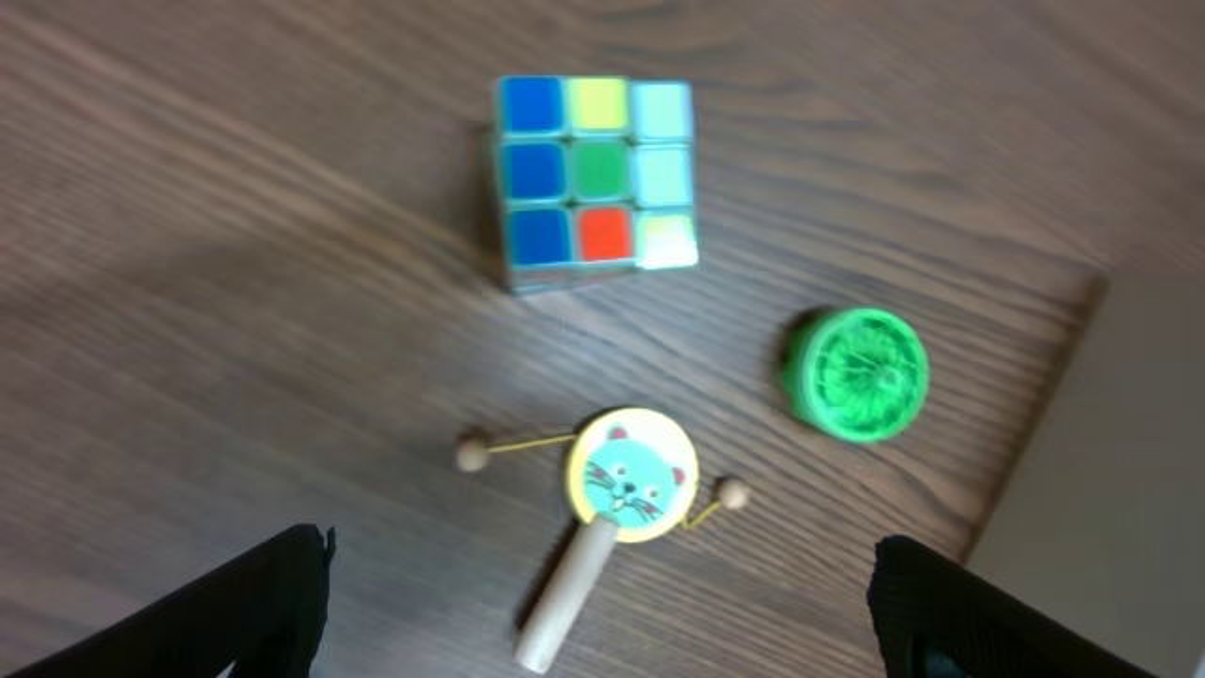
Q1. With sorted(objs, key=lambda o: -o.x), would the green round disc at (855, 377) appear after or before a detection at the image's centre column?
A1. Before

Q2. If the green round disc at (855, 377) were nudged away from the picture's centre line, which way would it travel, left or right?
A2. Right

